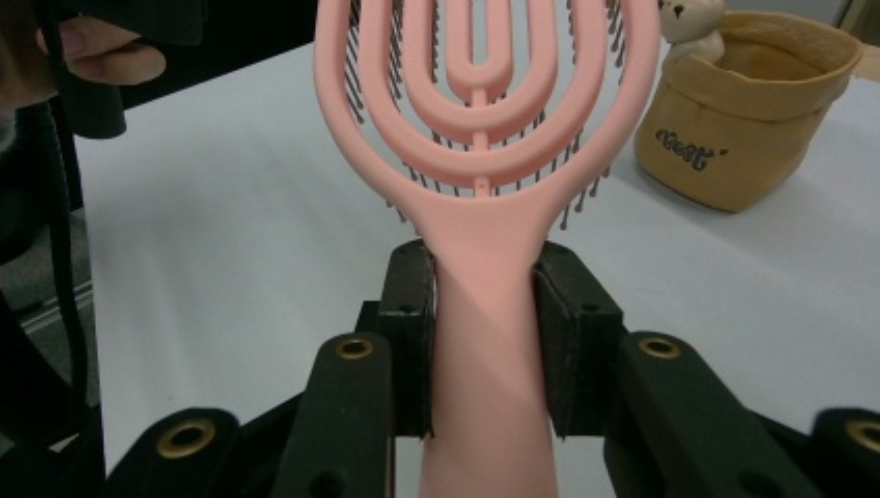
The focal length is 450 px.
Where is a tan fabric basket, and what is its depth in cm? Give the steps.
Location: (737, 108)
Opposite edges: (676, 60), (809, 141)
Span in pixels = sqrt((809 - 676)^2 + (141 - 60)^2) = 156 px
Actual span ≈ 7.5 cm
Distance = focal length * actual span / span in pixels = 450 * 7.5 / 156 = 21.6 cm
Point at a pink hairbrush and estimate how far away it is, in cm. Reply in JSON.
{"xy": [484, 451], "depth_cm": 7.7}
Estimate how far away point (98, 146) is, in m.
0.403
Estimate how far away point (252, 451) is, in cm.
6.3
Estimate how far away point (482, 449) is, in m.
0.077
